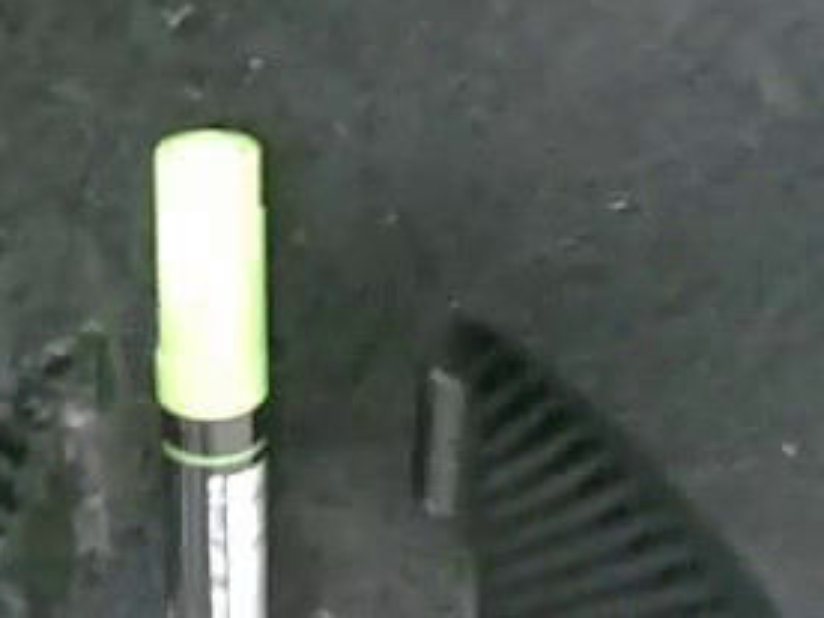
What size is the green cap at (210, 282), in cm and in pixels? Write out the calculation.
Physical span: about 2.7 cm
Endpoints: (210, 129), (210, 419)
Span in the image = 419 - 129 = 290 px
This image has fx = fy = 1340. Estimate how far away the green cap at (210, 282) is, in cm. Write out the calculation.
Depth = focal length * physical span / span in the image = 1340 * 2.7 / 290 = 12.5 cm
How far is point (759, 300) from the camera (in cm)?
13.0
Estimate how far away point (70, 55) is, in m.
0.120
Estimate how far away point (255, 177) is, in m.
0.122
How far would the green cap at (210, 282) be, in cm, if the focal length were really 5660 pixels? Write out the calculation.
Depth = focal length * physical span / span in the image = 5660 * 2.7 / 290 = 52.7 cm
